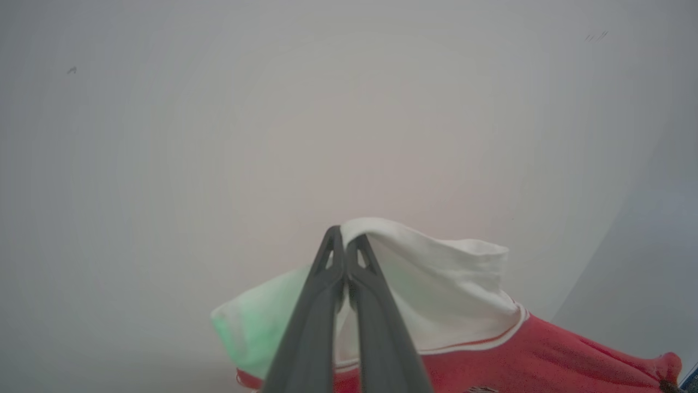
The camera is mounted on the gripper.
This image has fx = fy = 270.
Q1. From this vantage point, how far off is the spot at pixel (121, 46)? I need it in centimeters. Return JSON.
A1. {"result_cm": 25.2}

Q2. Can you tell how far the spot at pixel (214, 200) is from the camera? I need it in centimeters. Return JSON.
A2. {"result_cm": 31.1}

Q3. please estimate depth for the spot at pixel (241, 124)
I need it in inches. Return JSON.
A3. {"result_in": 11.7}

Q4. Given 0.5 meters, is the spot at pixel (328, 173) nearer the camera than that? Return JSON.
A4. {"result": true}

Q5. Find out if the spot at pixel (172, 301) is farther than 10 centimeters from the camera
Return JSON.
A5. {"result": true}

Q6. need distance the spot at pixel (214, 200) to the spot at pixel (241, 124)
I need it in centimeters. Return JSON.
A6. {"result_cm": 9.3}

